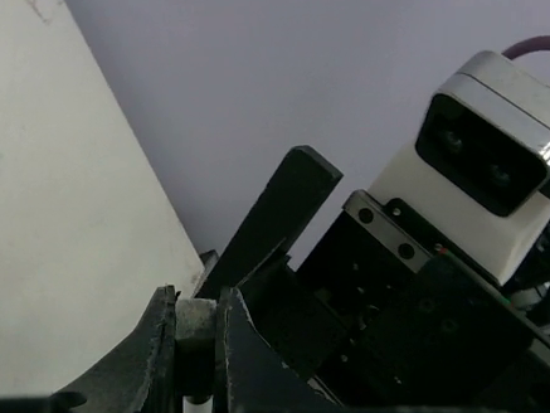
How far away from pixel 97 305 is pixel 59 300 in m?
0.05

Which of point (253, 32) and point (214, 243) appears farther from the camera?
point (214, 243)

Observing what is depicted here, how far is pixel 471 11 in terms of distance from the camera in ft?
2.26

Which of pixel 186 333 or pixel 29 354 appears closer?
pixel 186 333

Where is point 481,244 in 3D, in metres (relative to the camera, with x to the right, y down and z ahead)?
(0.077, 0.014, 0.190)

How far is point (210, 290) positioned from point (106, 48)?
0.66 meters

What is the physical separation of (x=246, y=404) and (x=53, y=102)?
56.5 centimetres

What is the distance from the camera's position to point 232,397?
0.238 feet

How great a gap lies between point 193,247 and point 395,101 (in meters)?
0.38

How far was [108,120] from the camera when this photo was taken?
0.67 m

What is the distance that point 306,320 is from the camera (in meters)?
0.21

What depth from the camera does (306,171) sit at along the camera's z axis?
18.6 cm

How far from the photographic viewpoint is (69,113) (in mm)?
579

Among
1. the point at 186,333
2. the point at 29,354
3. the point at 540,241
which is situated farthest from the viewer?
the point at 29,354

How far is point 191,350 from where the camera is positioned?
0.399 feet

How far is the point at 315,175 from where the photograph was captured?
7.26 inches

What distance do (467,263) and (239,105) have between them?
607 mm

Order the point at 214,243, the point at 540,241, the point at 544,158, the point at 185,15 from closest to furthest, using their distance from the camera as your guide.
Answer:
the point at 544,158
the point at 540,241
the point at 185,15
the point at 214,243

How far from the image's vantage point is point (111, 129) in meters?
0.67

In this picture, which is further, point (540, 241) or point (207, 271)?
point (207, 271)

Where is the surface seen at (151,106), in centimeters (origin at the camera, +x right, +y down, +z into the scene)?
(-19.5, -15.8, 76.4)

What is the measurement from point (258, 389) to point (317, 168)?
0.12m

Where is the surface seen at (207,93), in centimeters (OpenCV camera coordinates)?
(-10.6, -17.4, 75.4)
